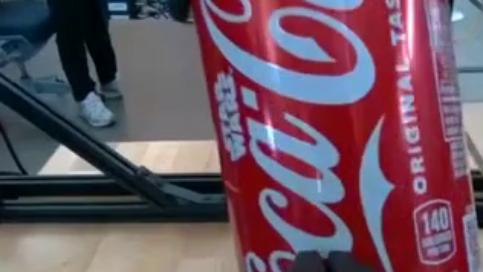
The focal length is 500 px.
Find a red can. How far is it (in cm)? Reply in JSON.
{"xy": [321, 5], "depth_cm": 11.2}
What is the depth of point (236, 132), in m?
0.120
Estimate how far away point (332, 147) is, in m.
0.117
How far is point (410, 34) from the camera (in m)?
0.119
